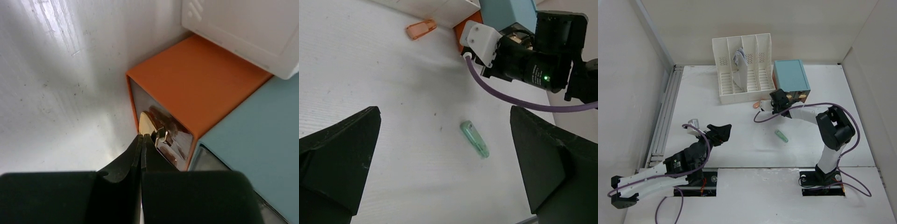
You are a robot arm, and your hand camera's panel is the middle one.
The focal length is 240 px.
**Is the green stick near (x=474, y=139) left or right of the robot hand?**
Right.

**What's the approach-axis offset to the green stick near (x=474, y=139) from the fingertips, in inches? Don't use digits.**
Five inches.

